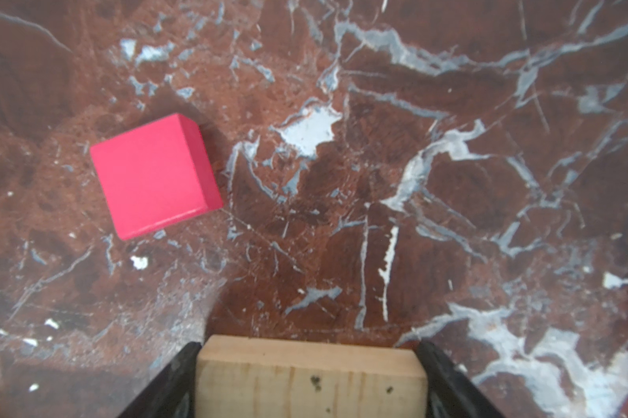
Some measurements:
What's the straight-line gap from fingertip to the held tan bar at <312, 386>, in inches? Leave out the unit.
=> 0.4
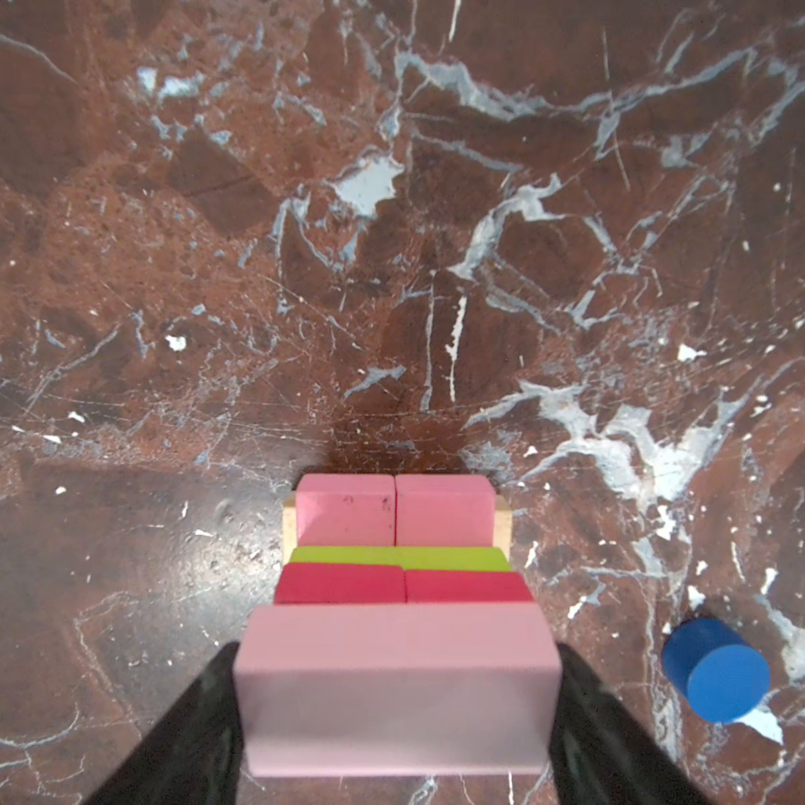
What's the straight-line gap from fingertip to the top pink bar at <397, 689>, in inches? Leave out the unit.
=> 0.4
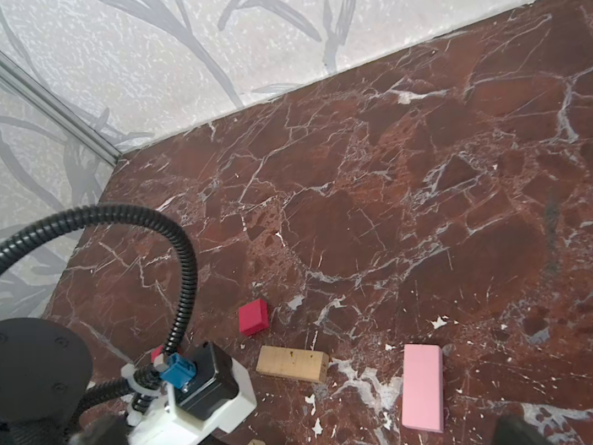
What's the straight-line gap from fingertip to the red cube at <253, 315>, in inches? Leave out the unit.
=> 13.3
